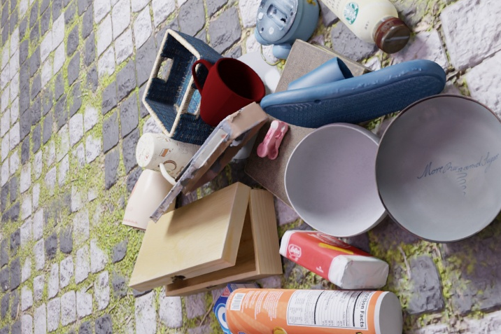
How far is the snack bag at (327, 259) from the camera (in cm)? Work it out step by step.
Endpoints: (283, 235), (384, 286)
Actual size ≈ 13.8 cm
Size in pixels = √((384 − 283)² + (286 − 235)²) = 113 px
Focal length ≈ 640 px
Distance = focal length × actual size ÷ size in pixels = 640 × 13.8 ÷ 113 = 78.2 cm
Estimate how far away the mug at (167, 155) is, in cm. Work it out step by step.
Endpoints: (139, 138), (187, 165)
Actual size ≈ 9.3 cm
Size in pixels = √((187 − 139)² + (165 − 138)²) = 55 px
Distance = focal length × actual size ÷ size in pixels = 640 × 9.3 ÷ 55 = 108.2 cm
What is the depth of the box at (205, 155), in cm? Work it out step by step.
Endpoints: (259, 105), (151, 219)
Actual size ≈ 23.1 cm
Size in pixels = √((259 − 151)² + (219 − 105)²) = 157 px
Distance = focal length × actual size ÷ size in pixels = 640 × 23.1 ÷ 157 = 94.2 cm
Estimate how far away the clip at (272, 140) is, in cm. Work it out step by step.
Endpoints: (279, 120), (264, 157)
Actual size ≈ 5.5 cm
Size in pixels = √((279 − 264)² + (157 − 120)²) = 40 px
Distance = focal length × actual size ÷ size in pixels = 640 × 5.5 ÷ 40 = 88.0 cm
